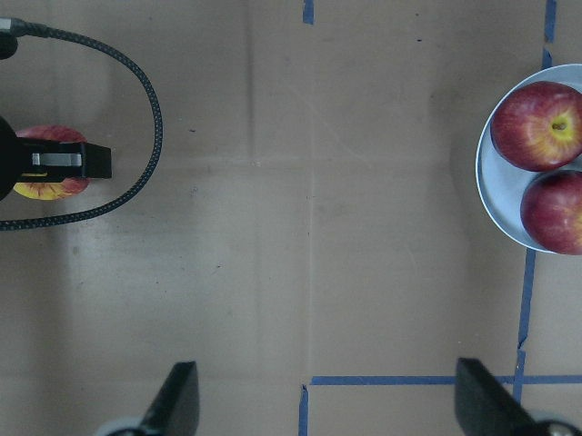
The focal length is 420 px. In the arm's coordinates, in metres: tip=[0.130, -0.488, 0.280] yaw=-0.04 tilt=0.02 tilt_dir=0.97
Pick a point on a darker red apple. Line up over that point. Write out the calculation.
Darker red apple: pixel (552, 199)
Where the gripper would land: (303, 251)
Gap right in the image ≈ 0.225 m
Gap up in the image ≈ 0.052 m
Image right, in the arm's axes = (cos(yaw), sin(yaw)) = (cos(-0.04), sin(-0.04)) = (0.999, -0.040)
Image up, in the arm's axes = (-sin(yaw), cos(yaw)) = (0.040, 0.999)
Move = gap right × image right + gap up × image up = 0.225 × (0.999, -0.040) + 0.052 × (0.040, 0.999) = (0.227, 0.043) m
Goal = tip + move = (0.130, -0.488) + (0.227, 0.043) = (0.357, -0.445) m
Distance to move = √(0.227² + 0.043²) = 0.231 m
Already lined up (within 0.02 m)? 0.231 ≥ 0.02, so no
